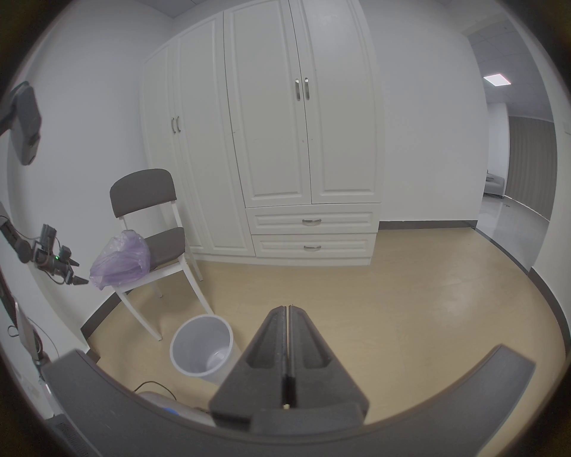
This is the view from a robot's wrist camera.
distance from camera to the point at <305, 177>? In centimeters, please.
78.7 cm
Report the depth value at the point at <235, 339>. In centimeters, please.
60.9 cm
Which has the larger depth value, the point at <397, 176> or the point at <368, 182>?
the point at <397, 176>
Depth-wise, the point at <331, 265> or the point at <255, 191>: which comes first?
the point at <255, 191>
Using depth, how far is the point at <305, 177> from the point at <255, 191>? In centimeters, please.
29.7 cm
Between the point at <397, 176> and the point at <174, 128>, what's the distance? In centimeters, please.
177.3 cm
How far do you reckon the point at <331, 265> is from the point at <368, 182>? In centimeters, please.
58.7 cm
